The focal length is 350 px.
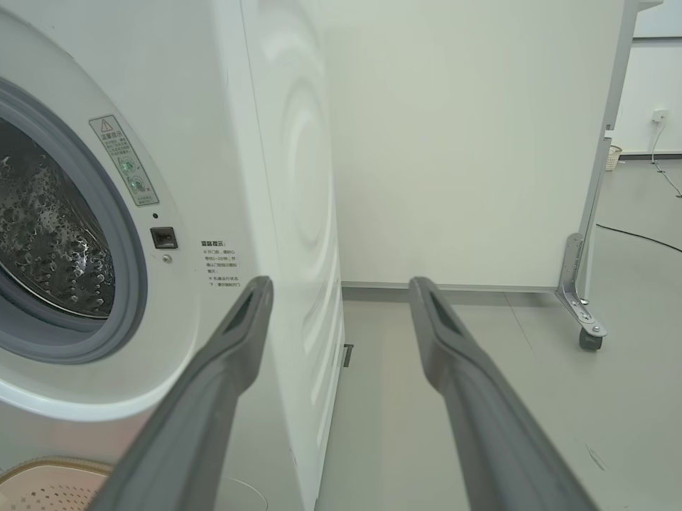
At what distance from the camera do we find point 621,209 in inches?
69.24

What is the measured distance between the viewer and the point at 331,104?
84.2 centimetres

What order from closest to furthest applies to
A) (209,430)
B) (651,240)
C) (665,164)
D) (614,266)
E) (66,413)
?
(209,430) → (66,413) → (614,266) → (651,240) → (665,164)

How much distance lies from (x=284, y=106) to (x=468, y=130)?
1.898ft

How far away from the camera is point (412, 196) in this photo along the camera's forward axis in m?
0.899

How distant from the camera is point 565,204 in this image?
859 millimetres

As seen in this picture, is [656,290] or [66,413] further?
[656,290]

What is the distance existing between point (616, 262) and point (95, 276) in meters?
1.499

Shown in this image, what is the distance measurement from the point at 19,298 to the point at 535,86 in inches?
39.73

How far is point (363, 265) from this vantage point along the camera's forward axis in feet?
3.247

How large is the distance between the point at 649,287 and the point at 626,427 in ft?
2.105

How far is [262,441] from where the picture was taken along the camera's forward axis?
39.2cm

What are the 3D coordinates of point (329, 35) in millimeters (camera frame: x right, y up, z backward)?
(-28, 477, -787)

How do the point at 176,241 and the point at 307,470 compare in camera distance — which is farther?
the point at 307,470

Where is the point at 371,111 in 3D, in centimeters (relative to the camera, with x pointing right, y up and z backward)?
(6.7, 33.1, -83.6)

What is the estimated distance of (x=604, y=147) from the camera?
0.802 meters

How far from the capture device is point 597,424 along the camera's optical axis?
0.631m

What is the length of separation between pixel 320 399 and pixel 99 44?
0.511m

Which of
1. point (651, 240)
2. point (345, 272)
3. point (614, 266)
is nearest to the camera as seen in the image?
point (345, 272)

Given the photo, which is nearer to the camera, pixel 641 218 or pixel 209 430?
pixel 209 430

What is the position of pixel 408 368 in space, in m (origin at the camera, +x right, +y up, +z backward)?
(0.155, -0.262, -0.798)

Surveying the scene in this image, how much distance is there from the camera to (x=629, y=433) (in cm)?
60.6

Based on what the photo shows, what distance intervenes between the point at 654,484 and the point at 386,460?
42.2cm
